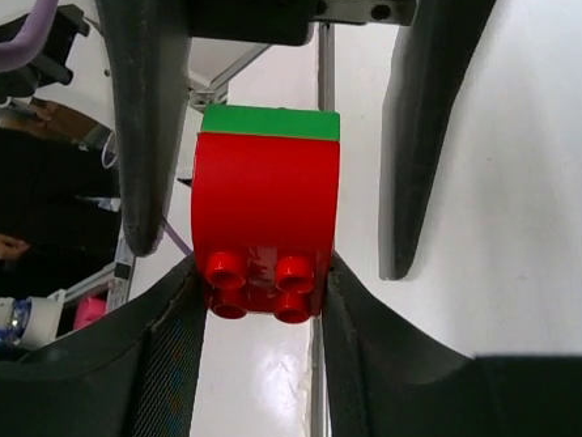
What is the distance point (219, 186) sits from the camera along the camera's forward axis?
11.0 cm

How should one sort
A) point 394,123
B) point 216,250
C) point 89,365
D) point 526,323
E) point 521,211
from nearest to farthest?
point 89,365 < point 216,250 < point 394,123 < point 526,323 < point 521,211

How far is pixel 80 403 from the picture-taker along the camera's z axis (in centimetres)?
5.5

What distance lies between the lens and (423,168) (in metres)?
0.12

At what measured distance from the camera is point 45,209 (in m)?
1.83

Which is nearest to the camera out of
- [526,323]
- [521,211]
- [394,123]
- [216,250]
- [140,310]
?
[140,310]

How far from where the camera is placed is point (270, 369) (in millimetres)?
590

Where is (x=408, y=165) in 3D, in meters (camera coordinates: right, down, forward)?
(0.028, -0.013, 0.121)

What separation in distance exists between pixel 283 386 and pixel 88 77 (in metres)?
0.37

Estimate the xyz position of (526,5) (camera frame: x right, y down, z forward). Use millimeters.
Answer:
(226, -204, 482)

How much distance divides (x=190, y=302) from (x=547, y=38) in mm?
458

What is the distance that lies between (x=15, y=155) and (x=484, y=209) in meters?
1.67

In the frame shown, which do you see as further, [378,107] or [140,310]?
[378,107]

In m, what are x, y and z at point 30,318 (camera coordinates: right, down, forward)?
(-0.569, 0.218, 1.116)

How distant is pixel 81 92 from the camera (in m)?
0.44

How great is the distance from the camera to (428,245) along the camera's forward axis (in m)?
0.48

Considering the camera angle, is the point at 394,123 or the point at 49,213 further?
the point at 49,213

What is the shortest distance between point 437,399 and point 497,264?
41.3 cm

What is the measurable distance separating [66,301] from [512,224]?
39.53 inches

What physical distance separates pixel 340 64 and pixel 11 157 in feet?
4.64

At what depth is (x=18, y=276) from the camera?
2.03m

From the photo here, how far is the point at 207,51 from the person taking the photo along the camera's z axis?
0.91 m

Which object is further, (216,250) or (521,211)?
(521,211)
